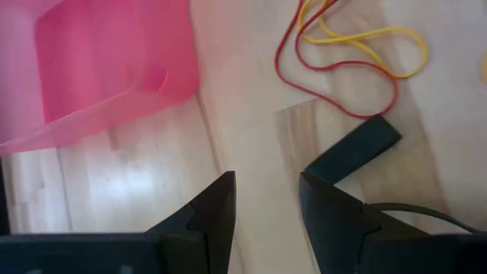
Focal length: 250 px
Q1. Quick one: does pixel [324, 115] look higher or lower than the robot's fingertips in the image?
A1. Higher

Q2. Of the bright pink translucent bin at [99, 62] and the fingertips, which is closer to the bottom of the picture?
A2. The fingertips

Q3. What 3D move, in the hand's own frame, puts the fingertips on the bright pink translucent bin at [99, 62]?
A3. Left by 167 millimeters / up by 44 millimeters / forward by 176 millimeters

